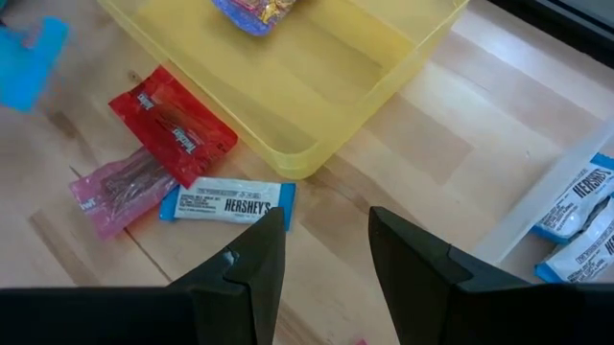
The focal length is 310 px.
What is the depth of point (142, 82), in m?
0.258
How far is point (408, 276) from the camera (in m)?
0.080
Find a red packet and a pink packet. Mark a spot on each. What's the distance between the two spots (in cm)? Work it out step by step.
Red packet: pixel (173, 122), depth: about 23.5 cm
Pink packet: pixel (121, 190), depth: about 22.0 cm
Difference in the image plane: about 5.9 cm
Depth difference = 23.5 - 22.0 = 1.5 cm
Straight-line distance = sqrt(difference in the image plane^2 + depth difference^2) = sqrt(5.9^2 + 1.5^2) = 6.1 cm
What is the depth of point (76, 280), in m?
0.207
